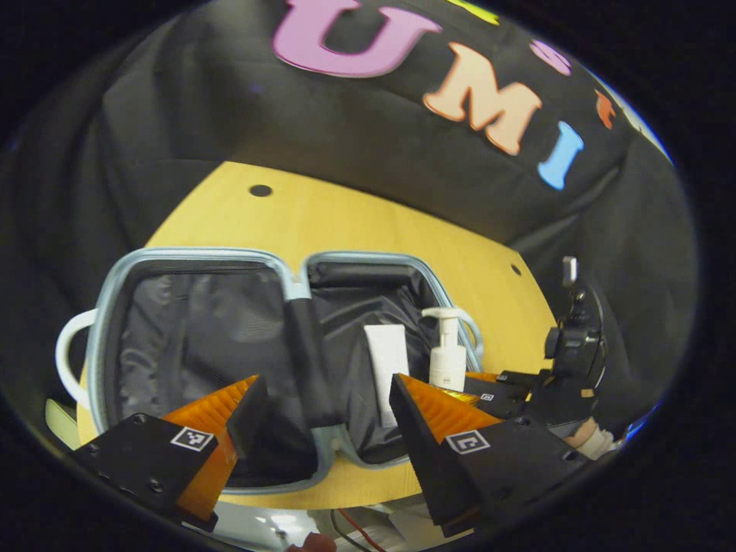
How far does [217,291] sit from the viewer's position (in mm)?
260

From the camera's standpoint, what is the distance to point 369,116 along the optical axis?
1.483ft

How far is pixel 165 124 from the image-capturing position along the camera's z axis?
1.107 feet

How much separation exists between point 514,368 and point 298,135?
78.1 centimetres

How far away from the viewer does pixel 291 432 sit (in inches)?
7.69

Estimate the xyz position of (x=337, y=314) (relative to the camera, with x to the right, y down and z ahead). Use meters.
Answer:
(-0.042, 0.063, 0.343)

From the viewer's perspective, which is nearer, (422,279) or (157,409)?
(157,409)

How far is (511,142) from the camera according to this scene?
1.626 feet

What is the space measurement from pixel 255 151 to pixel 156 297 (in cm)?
48.7

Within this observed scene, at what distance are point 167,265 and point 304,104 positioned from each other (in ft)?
1.553

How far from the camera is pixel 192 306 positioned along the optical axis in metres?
0.233

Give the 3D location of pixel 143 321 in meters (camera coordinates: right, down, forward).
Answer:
(-0.257, 0.061, 0.191)

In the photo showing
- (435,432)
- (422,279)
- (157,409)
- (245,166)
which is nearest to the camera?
(435,432)

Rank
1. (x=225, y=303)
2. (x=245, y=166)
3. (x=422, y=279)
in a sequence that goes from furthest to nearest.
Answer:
(x=245, y=166) → (x=422, y=279) → (x=225, y=303)

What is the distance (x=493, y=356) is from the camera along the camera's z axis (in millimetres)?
442

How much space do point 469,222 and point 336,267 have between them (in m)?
0.588

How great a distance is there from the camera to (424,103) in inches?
16.45

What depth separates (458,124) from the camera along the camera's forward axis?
0.466 meters

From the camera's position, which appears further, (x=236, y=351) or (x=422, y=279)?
(x=422, y=279)

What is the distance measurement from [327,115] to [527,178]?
0.610 metres

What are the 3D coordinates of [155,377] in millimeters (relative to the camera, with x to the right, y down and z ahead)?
(-220, 125, 164)

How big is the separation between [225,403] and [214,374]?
15.4cm

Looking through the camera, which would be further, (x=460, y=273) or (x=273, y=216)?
(x=460, y=273)
